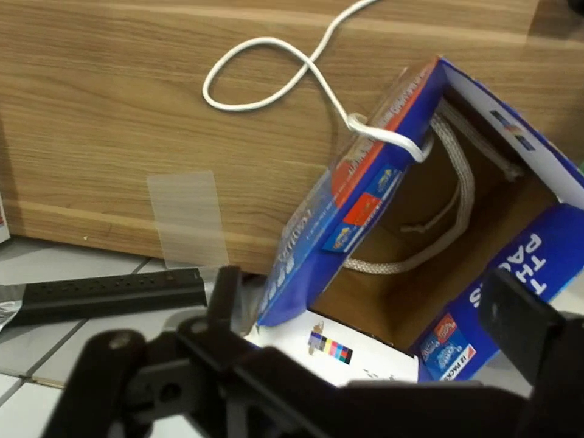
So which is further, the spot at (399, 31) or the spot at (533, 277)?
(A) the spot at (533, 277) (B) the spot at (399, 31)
B
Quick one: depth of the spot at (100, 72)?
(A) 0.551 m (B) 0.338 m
A
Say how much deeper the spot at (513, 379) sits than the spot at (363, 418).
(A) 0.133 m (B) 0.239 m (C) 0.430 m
C
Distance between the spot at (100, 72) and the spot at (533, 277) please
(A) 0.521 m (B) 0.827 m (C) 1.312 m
A
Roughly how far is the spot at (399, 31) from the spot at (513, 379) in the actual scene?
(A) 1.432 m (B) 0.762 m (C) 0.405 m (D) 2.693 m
C
